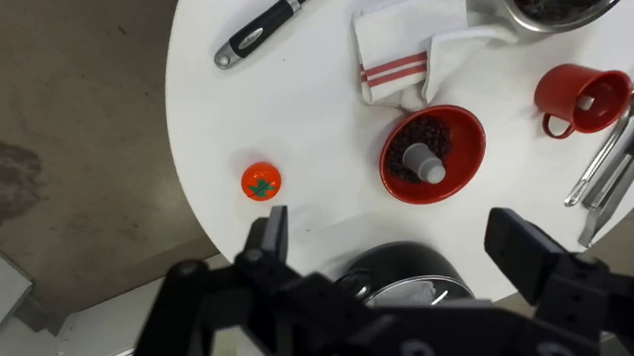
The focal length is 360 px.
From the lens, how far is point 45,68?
1140mm

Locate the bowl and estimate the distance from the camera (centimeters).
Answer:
(466,148), 57.3 centimeters

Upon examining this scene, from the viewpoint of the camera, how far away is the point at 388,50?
49.2cm

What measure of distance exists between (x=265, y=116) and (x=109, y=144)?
3.306ft

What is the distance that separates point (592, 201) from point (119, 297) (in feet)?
5.72

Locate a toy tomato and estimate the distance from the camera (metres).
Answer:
(261, 181), 0.530 metres

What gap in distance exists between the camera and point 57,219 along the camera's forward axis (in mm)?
1388

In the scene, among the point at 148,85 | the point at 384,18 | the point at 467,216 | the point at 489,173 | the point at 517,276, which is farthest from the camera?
the point at 148,85

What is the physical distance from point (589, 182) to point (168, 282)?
81.2 cm

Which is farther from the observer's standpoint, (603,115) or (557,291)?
(603,115)

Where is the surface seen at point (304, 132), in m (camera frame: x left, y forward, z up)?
(0.019, 0.546, 0.070)

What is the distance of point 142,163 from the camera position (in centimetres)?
134.4

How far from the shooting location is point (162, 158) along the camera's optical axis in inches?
53.13

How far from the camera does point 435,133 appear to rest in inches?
22.41

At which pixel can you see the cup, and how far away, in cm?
(422, 162), 53.9 cm

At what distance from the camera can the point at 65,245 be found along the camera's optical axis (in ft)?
4.76

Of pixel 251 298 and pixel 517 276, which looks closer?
pixel 251 298

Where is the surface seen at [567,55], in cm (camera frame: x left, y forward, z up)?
(-38.3, 55.6, 18.9)

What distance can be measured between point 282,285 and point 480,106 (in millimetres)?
564

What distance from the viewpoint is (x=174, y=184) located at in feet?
4.62
